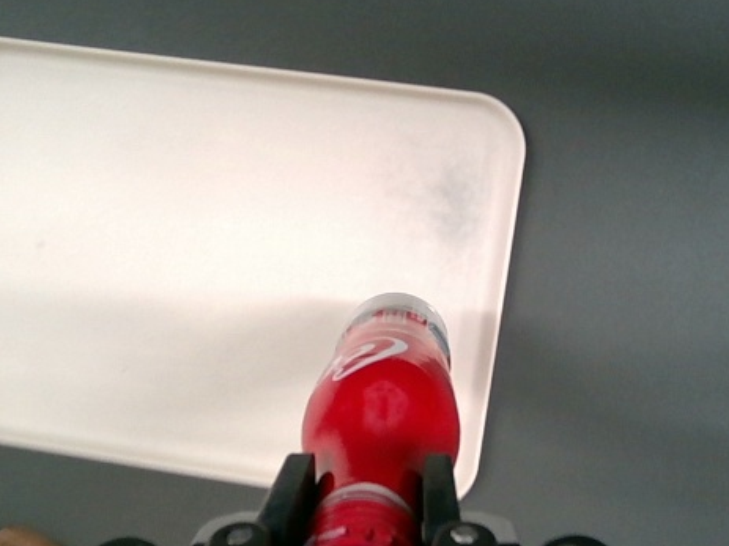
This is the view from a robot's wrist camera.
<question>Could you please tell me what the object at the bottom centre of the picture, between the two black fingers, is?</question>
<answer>It is a red Coca-Cola bottle.</answer>
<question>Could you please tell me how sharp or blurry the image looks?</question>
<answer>Slightly soft and a bit grainy.</answer>
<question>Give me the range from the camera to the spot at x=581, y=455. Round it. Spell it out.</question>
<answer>Thirty-nine centimetres</answer>
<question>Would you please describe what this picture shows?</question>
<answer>A gripper holds a red Coca-Cola bottle over a white tray that lies on a dark grey surface.</answer>
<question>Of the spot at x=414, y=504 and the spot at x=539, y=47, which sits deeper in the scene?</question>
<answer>The spot at x=539, y=47</answer>
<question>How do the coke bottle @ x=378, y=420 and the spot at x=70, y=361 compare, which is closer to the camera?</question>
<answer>The coke bottle @ x=378, y=420</answer>
